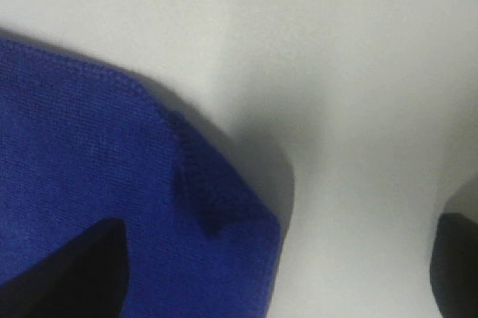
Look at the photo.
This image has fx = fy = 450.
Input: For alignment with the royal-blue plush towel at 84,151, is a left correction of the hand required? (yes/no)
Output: yes
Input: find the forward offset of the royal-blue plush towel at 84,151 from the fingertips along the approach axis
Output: That'd be 3.7 cm.
